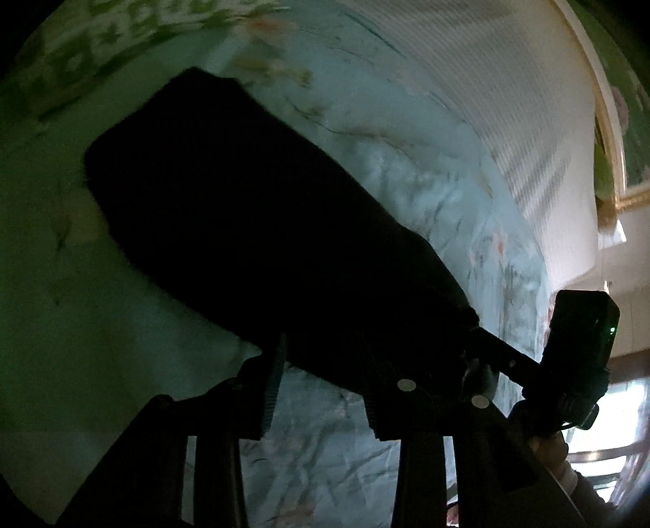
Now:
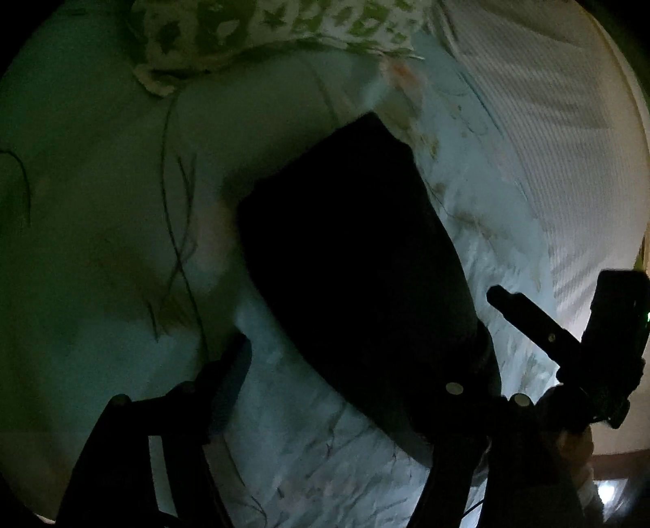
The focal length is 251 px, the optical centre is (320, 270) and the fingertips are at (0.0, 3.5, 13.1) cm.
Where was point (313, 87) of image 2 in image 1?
[153, 70]
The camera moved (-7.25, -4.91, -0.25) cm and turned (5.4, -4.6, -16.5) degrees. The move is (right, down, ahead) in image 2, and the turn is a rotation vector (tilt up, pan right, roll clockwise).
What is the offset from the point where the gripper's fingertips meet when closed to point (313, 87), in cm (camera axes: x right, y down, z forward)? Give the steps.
Same point in image 1: (153, 70)
Lens distortion: too large to triangulate
Depth by eye: about 16.2 cm
Right of the camera: about -0.6 cm
Down from the camera: about -14.8 cm
Offset = (right, down, depth) - fingertips = (-0.6, -14.8, 16.2) - (0.0, 3.5, 13.1) = (-0.6, -18.3, 3.1) cm
Would closing now pinch that exact spot? no
